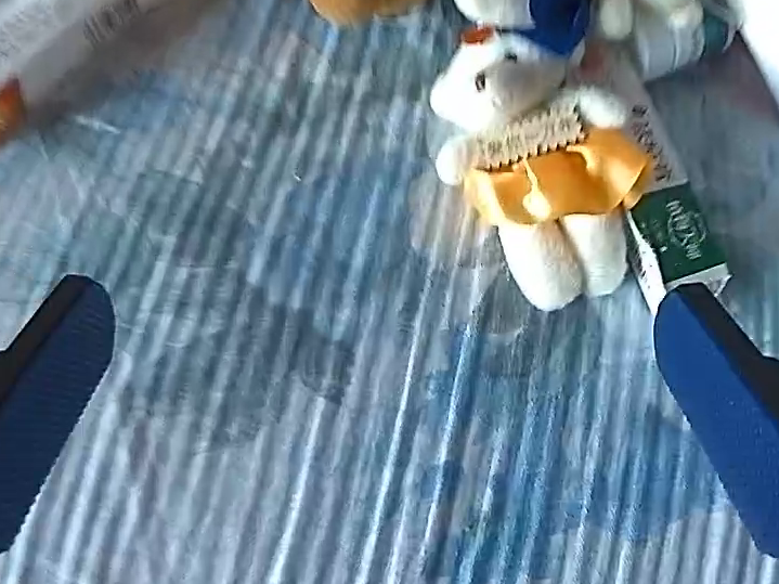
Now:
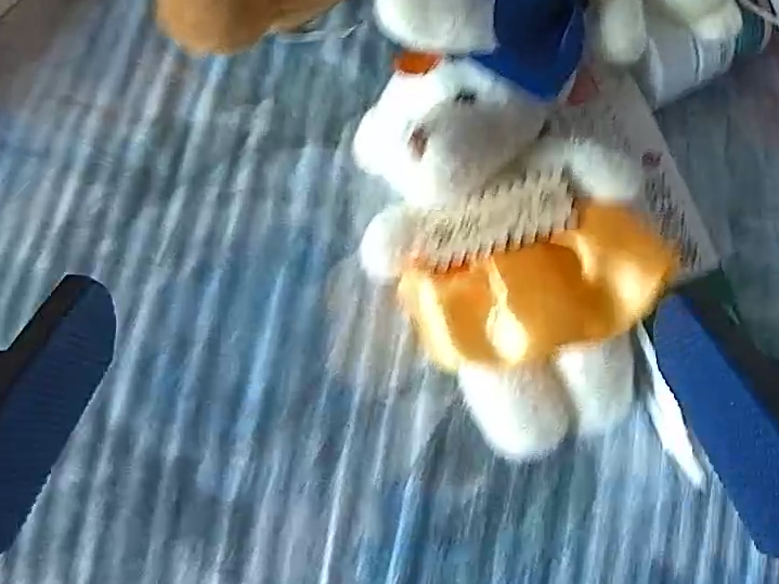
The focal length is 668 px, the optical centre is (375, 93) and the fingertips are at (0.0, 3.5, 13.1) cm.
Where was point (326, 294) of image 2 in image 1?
[410, 197]
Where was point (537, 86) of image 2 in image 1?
[558, 47]
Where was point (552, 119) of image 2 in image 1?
[568, 77]
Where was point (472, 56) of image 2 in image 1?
[515, 30]
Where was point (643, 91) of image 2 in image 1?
[635, 66]
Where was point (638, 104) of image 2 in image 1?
[631, 74]
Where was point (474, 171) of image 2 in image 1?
[516, 101]
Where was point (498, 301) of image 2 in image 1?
[532, 188]
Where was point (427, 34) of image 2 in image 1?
[486, 12]
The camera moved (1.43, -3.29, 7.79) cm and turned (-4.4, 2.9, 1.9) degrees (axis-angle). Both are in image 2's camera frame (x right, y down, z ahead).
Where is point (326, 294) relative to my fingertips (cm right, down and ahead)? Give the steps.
In image 1: (410, 197)
Lens distortion: small
Without the rotation = (410, 197) rotated by (4.4, -2.9, -1.9) degrees = (379, 144)
Parallax in y = 144 - 294 = -150 px
Pixels from centre = 144 - 93 = 51 px
Depth = (focal length * move down - pixels from centre * move ahead) / parallax = (668 * (-3.29) - 51 * 7.79) / (-150) = (-2197.72 - 397.29) / (-150) = -2595.01 / (-150) = 17.3 cm
Right of the camera ≈ -1.3 cm
Down from the camera ≈ 5.4 cm
From the fingertips = (right, down, depth) - fingertips = (-1.3, 5.4, 17.3) - (0.0, 3.5, 13.1) = (-1.3, 1.9, 4.2) cm
Would closing now pinch that exact spot? no
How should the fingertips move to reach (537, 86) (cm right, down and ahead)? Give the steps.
In image 1: (558, 47)
Lens distortion: small
Without the rotation = (558, 47) rotated by (4.4, -2.9, -1.9) degrees = (521, -10)
Parallax in y = -10 - 86 = -96 px
Pixels from centre = -10 - 93 = -103 px
Depth = (focal length * move down - pixels from centre * move ahead) / parallax = (668 * (-3.29) - (-103) * 7.79) / (-96) = (-2197.72 - (-802.37)) / (-96) = -1395.35 / (-96) = 14.5 cm
Right of the camera = (x - centre x) * depth / focal length = (537 - 375) * 14.5 / 668 = 3.5 cm
Down from the camera = (y - centre y) * depth / focal length = (86 - 93) * 14.5 / 668 = -0.2 cm
From the fingertips = (right, down, depth) - fingertips = (3.5, -0.2, 14.5) - (0.0, 3.5, 13.1) = (3.5, -3.7, 1.4) cm
Would closing now pinch that exact spot? no
